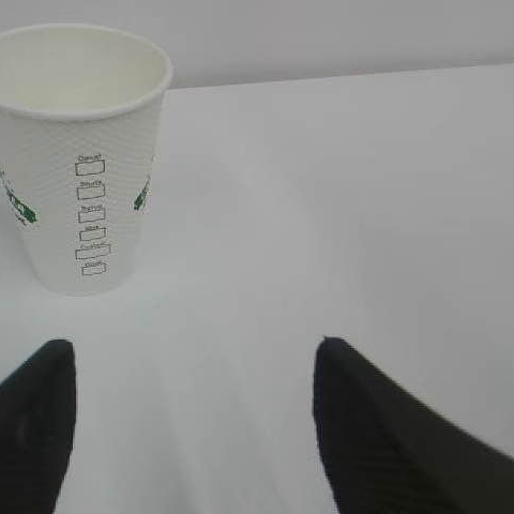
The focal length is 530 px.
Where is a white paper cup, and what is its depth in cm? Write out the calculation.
Location: (69, 95)
Edges: (29, 255), (76, 25)
Size in pixels = sqrt((76 - 29)^2 + (255 - 25)^2) = 235 px
Actual size ≈ 11.4 cm
Distance from the camera = focal length * actual size / size in pixels = 530 * 11.4 / 235 = 25.7 cm
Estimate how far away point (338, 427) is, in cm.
10.0
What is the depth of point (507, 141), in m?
0.435
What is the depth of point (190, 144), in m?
0.401
